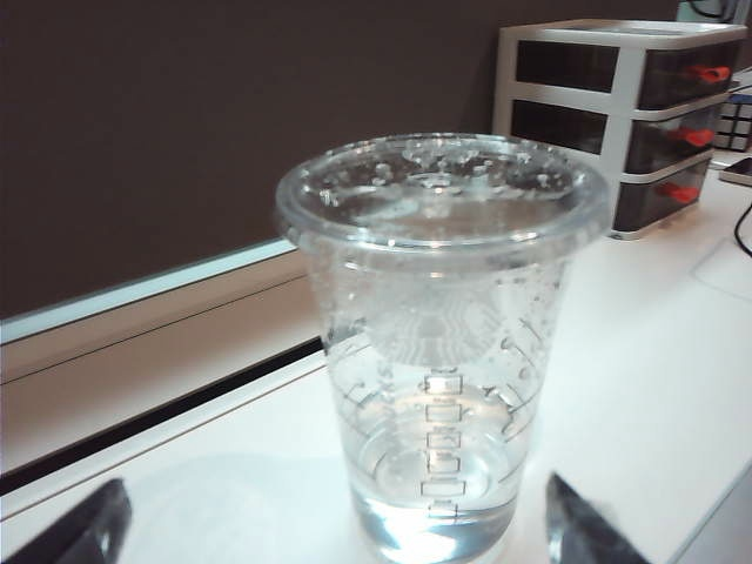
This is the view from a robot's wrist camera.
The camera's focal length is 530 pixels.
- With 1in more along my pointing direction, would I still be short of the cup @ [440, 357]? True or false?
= true
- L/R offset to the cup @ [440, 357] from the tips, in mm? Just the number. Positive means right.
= +24
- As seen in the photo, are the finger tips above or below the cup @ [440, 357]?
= below
